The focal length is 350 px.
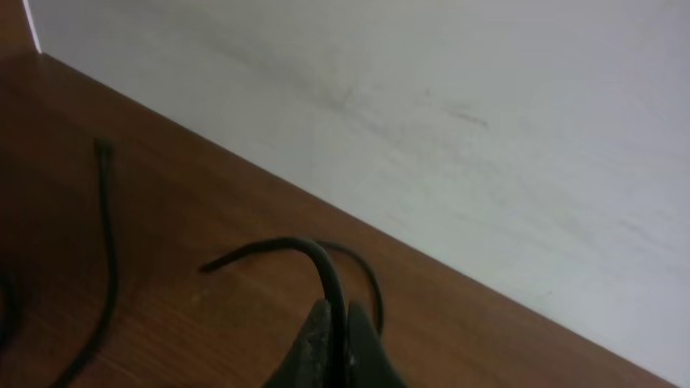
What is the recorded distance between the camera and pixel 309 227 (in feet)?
1.304

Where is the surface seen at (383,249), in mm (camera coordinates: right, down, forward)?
(44, 64, 409)

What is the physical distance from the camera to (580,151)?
0.305 meters

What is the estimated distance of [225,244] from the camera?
34.6cm

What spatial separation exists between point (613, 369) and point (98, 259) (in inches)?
21.08

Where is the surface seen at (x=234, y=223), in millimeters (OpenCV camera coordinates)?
(-117, 30, 367)

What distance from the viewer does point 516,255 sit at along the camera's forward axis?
1.256 feet

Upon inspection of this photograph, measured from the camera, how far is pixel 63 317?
25.5 centimetres

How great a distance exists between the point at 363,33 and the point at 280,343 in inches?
10.97

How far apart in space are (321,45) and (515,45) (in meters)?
0.169

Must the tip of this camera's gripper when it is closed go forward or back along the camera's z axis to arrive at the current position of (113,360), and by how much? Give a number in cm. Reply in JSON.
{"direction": "forward", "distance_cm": 15.0}

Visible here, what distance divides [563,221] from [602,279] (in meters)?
0.084

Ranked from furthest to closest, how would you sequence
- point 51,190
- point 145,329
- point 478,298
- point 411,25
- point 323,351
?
point 478,298, point 51,190, point 411,25, point 145,329, point 323,351

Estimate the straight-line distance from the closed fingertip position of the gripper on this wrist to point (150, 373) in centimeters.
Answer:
22.6

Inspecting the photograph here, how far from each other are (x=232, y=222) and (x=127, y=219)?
96mm

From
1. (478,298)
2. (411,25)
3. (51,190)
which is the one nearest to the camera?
(411,25)

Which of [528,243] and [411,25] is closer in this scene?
[411,25]

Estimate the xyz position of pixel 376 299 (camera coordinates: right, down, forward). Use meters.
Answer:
(0.031, 0.106, 0.355)

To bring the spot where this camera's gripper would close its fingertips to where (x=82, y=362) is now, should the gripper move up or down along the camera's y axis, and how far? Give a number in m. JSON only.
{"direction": "down", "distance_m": 0.082}

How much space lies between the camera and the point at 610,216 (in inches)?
12.81

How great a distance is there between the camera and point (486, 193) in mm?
355

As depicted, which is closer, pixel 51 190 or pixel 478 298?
pixel 51 190

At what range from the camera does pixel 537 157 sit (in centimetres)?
32.0

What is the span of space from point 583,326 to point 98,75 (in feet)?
2.200

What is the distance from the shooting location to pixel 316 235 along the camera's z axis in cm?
39.2

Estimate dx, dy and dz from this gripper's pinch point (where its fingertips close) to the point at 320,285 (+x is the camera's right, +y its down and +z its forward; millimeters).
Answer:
(-24, 56, 251)

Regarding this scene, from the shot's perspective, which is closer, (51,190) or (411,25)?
(411,25)
